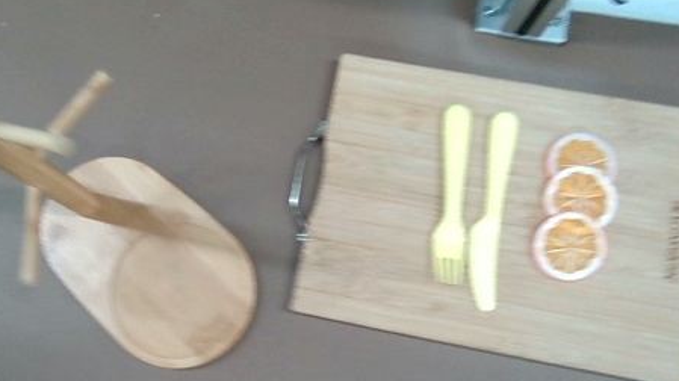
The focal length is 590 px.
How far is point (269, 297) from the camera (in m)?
0.522
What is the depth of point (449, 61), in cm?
53.9
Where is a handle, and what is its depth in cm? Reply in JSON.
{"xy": [504, 127], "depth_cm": 50.4}
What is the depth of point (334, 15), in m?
0.556
